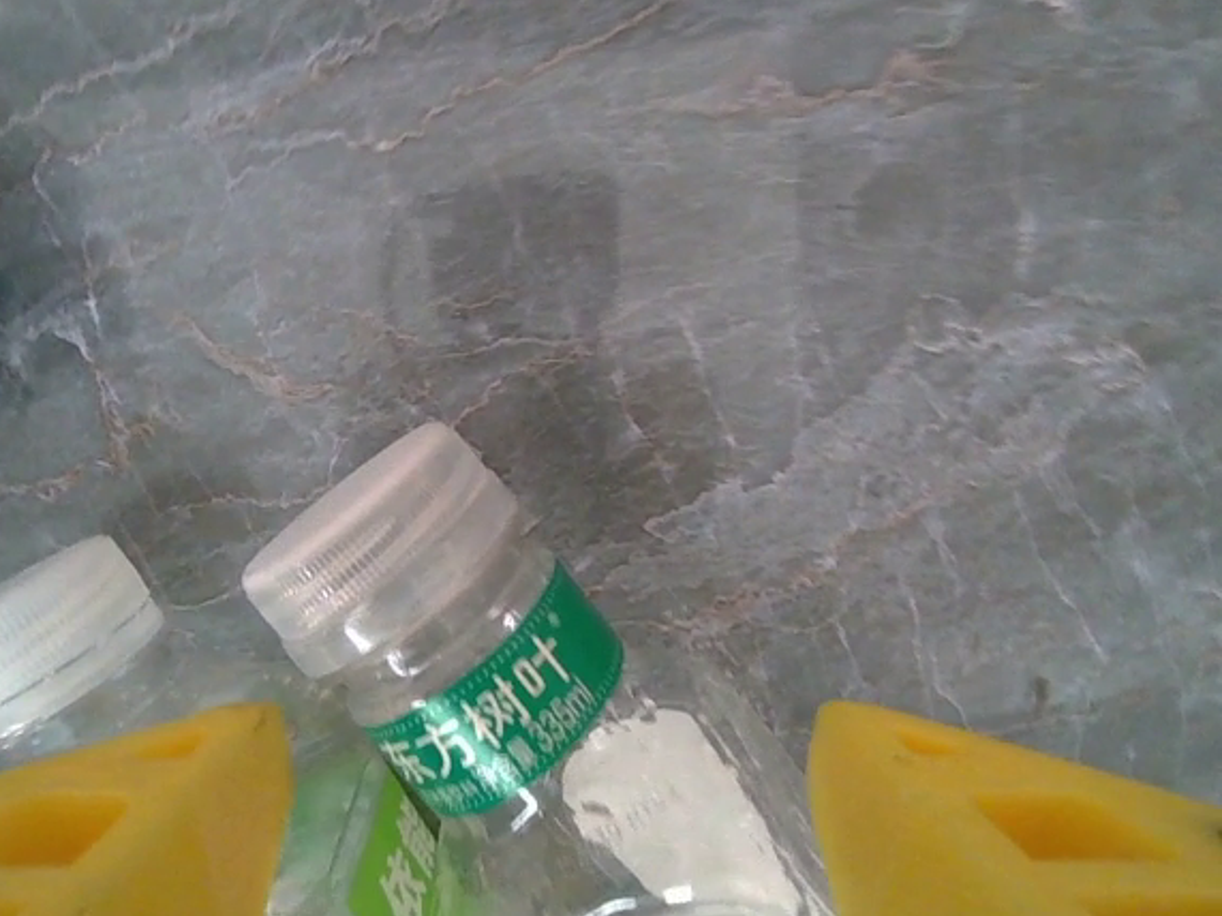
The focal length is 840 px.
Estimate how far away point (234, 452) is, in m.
0.16
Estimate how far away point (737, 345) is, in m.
0.15
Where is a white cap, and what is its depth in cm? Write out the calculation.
Location: (33, 636)
Opposite edges: (0, 584), (74, 702)
Size in pixels = sqrt((74 - 0)^2 + (702 - 584)^2) = 139 px
Physical size: about 2.0 cm
Depth = focal length * physical size / size in pixels = 840 * 2.0 / 139 = 12.1 cm
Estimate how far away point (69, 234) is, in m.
0.15
